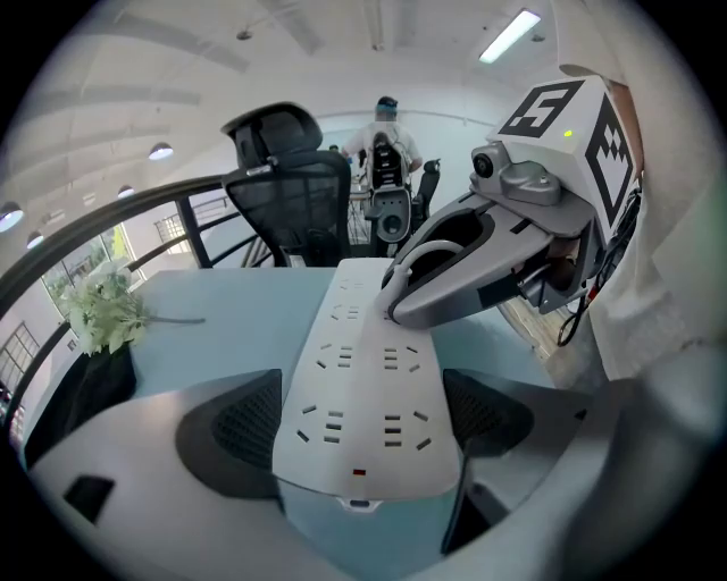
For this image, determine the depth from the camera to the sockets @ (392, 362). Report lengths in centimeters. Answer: Approx. 10.0 cm
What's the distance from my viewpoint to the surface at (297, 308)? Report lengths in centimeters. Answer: Approx. 19.3 cm
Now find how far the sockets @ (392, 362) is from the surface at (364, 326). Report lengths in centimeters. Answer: Approx. 4.3 cm
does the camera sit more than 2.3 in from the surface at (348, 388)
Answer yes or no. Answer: Yes
